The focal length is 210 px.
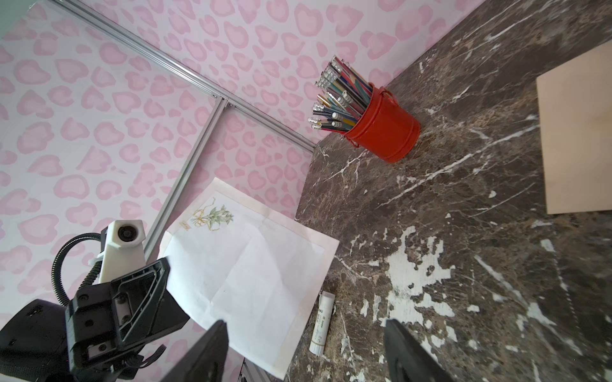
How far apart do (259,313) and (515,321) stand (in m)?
0.227

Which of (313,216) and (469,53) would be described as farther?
(313,216)

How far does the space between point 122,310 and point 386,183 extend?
41.4 cm

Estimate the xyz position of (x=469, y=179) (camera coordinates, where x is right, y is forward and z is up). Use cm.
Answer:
(21.2, 27.4, 1.5)

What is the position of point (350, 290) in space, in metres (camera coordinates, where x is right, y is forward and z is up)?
(0.082, 0.388, -0.168)

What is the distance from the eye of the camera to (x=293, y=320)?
0.176m

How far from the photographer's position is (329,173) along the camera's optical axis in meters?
0.656

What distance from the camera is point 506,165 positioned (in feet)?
0.800

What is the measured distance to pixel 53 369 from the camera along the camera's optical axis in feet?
0.771

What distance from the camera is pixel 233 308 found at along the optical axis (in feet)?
0.601

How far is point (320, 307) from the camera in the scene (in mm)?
404

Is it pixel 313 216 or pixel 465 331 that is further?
pixel 313 216

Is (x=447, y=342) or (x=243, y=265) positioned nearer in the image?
(x=243, y=265)

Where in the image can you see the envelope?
[579,142]

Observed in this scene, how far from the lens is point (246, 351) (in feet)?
0.552

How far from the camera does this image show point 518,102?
258 mm

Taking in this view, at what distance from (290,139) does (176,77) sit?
1.514ft

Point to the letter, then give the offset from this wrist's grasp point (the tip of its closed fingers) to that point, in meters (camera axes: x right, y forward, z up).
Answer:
(252, 265), offset (-0.047, 0.104, -0.013)

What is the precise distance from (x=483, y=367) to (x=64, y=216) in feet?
2.960
